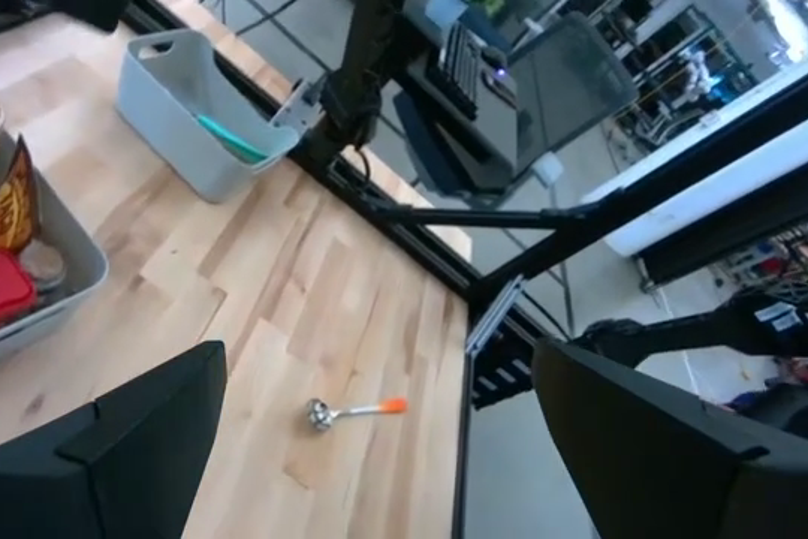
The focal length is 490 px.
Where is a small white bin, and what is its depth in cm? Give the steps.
Location: (165, 99)
Edge pixels: (130, 41), (257, 175)
Apparent span = sqrt((257 - 130)^2 + (175 - 41)^2) = 185 px
Real span ≈ 20.9 cm
Depth = focal length * real span / apparent span = 490 * 20.9 / 185 = 55.4 cm
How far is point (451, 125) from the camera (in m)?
1.129
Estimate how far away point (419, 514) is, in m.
0.546
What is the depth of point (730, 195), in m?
3.570
